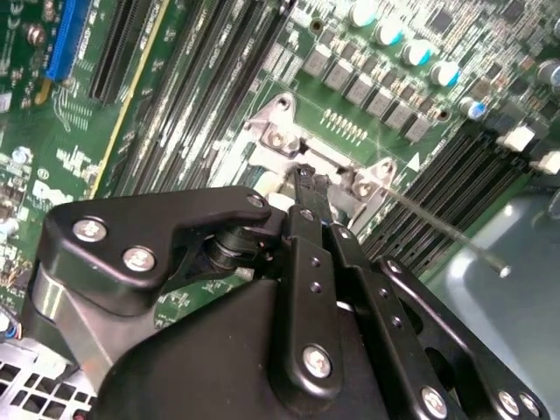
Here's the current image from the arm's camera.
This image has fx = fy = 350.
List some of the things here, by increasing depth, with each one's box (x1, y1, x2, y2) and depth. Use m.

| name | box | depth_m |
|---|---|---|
| black expansion slot | [89, 0, 155, 104] | 0.127 |
| black memory slot | [151, 2, 264, 192] | 0.130 |
| silver cylindrical capacitor | [402, 39, 431, 66] | 0.130 |
| blue expansion slot | [46, 0, 90, 81] | 0.132 |
| silver cylindrical capacitor | [537, 60, 560, 88] | 0.135 |
| black memory slot | [178, 2, 297, 189] | 0.138 |
| green motherboard | [0, 0, 560, 307] | 0.138 |
| silver cylindrical capacitor | [459, 97, 486, 121] | 0.140 |
| black memory slot | [116, 0, 204, 196] | 0.154 |
| black memory slot | [136, 0, 236, 193] | 0.155 |
| black expansion slot | [363, 122, 532, 276] | 0.158 |
| black memory slot | [385, 147, 490, 257] | 0.166 |
| black memory slot | [396, 164, 505, 264] | 0.170 |
| perforated metal panel | [0, 340, 95, 420] | 0.236 |

